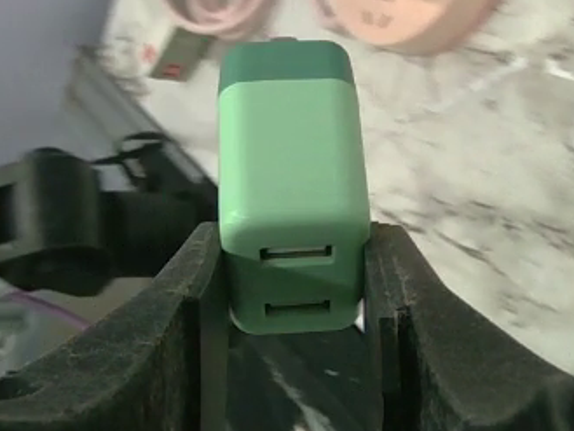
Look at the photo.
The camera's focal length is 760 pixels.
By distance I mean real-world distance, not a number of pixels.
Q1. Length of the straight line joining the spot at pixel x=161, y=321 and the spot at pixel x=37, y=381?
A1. 20 mm

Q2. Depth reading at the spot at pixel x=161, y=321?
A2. 96 mm

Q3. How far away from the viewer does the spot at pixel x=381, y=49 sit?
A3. 420 mm

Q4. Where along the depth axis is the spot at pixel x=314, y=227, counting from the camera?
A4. 129 mm

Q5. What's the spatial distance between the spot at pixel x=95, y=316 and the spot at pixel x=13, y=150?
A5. 207 mm

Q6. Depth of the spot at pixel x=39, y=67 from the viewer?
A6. 759 mm

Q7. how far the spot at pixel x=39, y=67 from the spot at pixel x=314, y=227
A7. 694 mm

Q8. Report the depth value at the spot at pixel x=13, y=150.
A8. 793 mm

